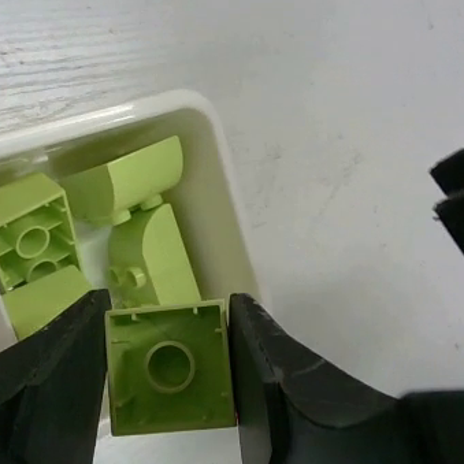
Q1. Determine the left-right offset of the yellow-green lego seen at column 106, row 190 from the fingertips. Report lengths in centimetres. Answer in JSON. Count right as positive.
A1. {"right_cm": -2.6}

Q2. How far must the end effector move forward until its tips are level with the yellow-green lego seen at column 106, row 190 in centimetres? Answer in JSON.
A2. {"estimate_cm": 5.1}

